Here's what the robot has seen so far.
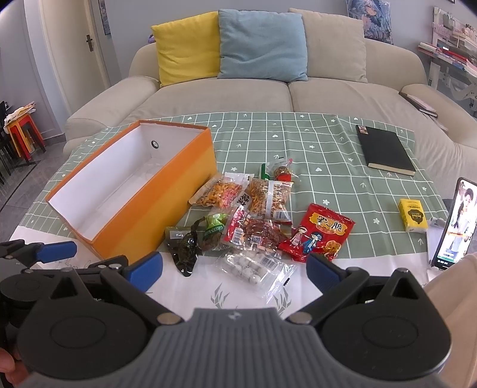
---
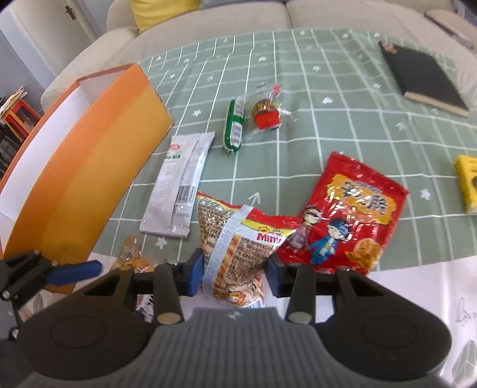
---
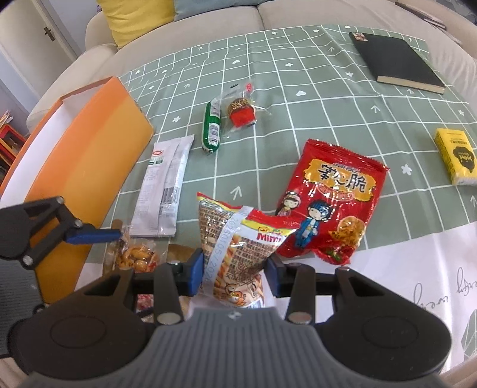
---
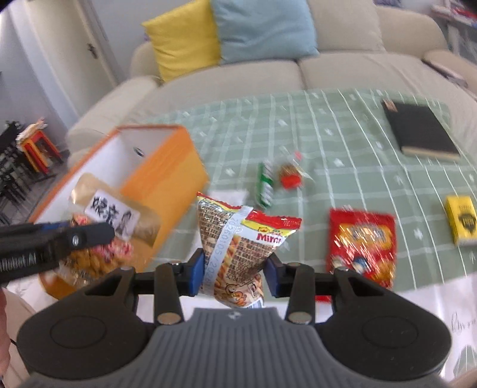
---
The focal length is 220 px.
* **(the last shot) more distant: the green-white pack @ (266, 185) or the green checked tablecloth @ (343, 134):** The green checked tablecloth.
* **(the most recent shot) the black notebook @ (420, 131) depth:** 32.3 centimetres.
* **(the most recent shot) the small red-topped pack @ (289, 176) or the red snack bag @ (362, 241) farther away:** The small red-topped pack.
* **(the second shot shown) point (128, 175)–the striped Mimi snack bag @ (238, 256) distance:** 21.7 centimetres.
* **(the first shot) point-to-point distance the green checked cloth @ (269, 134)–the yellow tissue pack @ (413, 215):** 43.0 centimetres.
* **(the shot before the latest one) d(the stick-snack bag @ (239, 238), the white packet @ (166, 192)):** 14.4 centimetres.
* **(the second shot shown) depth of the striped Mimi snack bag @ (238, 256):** 12.7 centimetres.
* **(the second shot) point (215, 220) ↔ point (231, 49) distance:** 44.7 centimetres.
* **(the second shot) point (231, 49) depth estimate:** 41.7 centimetres.
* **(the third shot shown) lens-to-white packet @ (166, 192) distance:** 24.4 centimetres.
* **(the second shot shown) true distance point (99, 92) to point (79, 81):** 5.9 centimetres.
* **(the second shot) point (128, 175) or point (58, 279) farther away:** Point (128, 175).
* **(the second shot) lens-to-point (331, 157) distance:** 20.7 centimetres.
